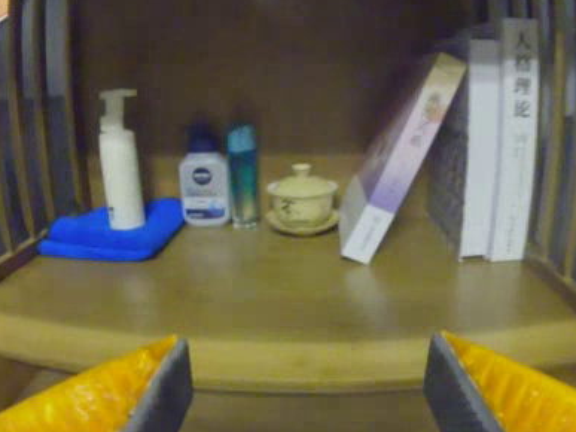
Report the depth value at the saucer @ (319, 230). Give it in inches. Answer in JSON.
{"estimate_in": 21.8}
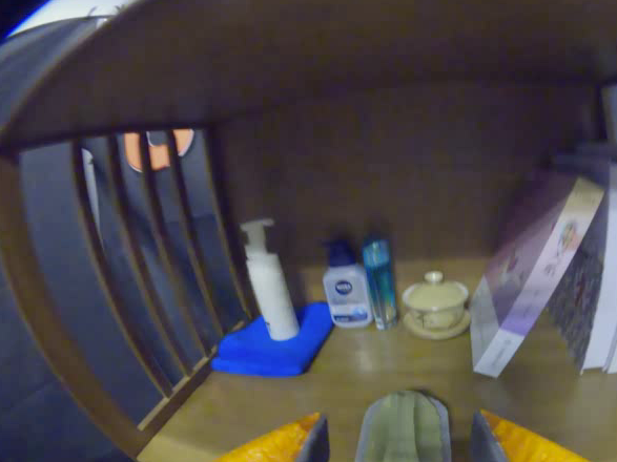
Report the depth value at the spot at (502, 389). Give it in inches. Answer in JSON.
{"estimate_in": 10.2}
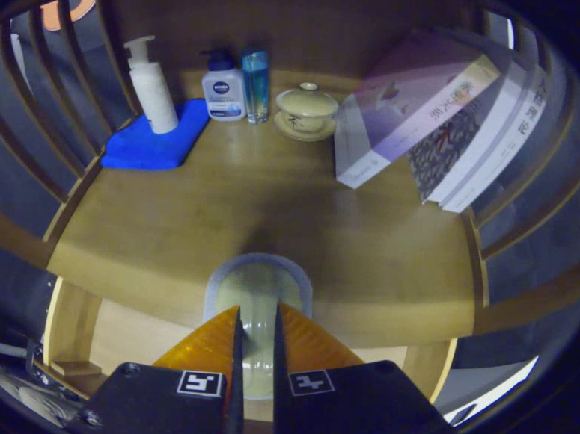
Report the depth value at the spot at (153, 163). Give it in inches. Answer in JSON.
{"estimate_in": 10.8}
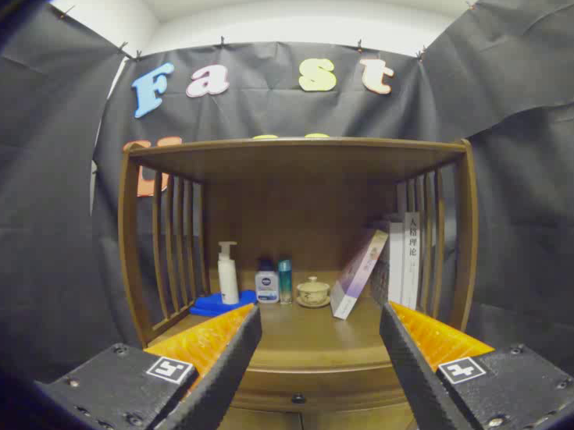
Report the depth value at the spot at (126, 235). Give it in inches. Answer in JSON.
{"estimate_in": 14.1}
